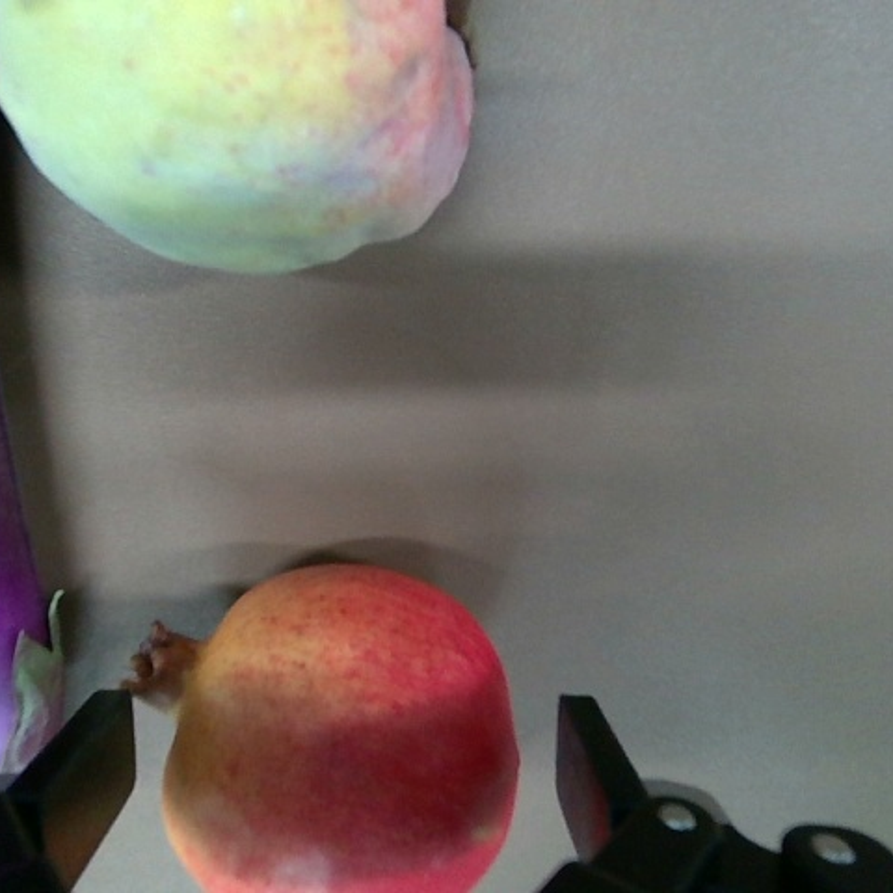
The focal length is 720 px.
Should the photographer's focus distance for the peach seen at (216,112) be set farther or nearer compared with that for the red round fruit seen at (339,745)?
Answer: nearer
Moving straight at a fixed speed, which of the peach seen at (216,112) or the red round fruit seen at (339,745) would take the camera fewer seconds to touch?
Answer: the peach
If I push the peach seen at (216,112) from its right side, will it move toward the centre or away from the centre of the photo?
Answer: away from the centre
